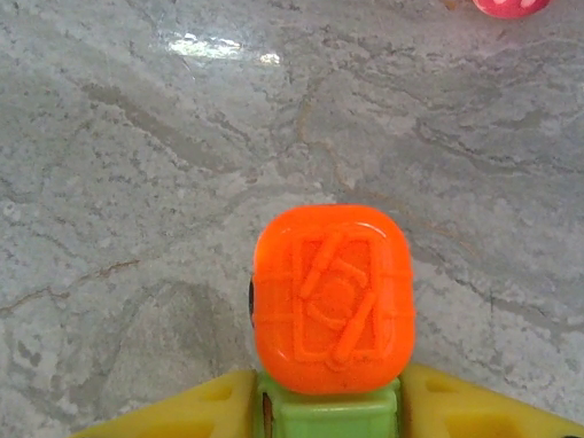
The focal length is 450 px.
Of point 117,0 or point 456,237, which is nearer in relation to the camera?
point 456,237

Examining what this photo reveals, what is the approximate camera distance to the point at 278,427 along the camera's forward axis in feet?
0.250

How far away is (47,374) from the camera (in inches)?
4.18

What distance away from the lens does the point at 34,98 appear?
122 millimetres

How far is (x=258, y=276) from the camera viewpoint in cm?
7.6

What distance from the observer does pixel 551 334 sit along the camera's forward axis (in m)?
0.094

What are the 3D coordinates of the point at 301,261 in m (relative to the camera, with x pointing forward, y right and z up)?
(0.074, 0.002, -0.007)

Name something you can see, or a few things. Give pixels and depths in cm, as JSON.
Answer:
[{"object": "orange-topped block toy", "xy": [333, 302], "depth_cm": 7.3}, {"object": "marbled worktop", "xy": [126, 176], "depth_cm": 11.4}]

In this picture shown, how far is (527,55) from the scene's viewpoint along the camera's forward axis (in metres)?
0.107

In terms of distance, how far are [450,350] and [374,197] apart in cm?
3.8

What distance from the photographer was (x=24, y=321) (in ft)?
0.359

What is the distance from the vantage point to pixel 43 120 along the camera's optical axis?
4.72 inches

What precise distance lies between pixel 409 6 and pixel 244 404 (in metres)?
0.102

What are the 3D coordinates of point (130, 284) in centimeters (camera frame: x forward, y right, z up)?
(10.8, -3.8, -1.6)

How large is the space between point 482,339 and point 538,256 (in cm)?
2.3

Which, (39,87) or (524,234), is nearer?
(524,234)

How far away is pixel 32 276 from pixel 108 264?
0.062ft
